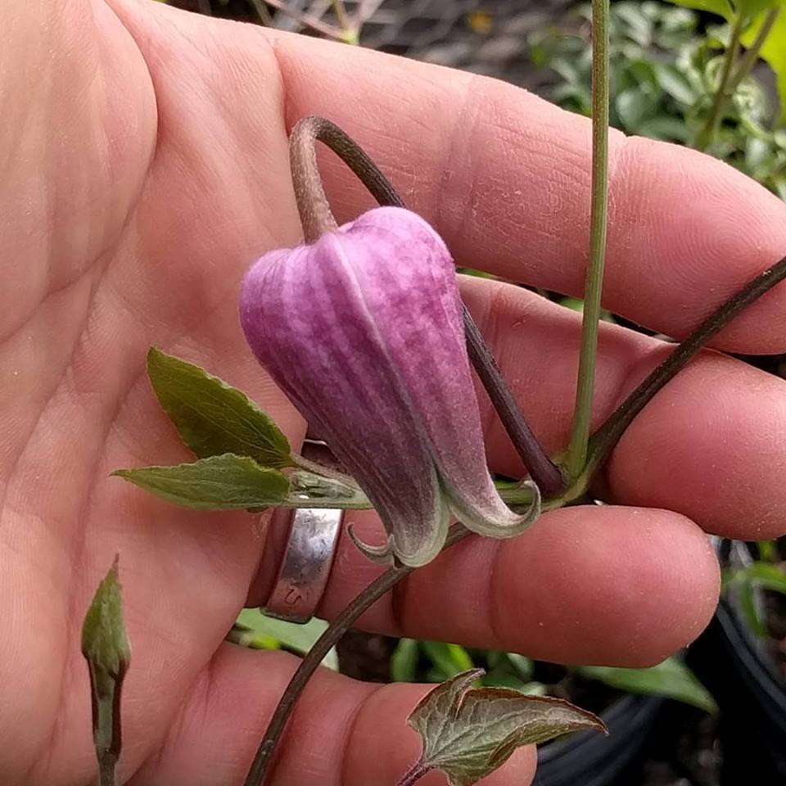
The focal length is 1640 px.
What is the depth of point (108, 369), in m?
0.187
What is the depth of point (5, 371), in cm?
17.7
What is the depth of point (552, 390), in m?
0.202
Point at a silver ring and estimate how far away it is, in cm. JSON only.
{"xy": [304, 564], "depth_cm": 20.7}
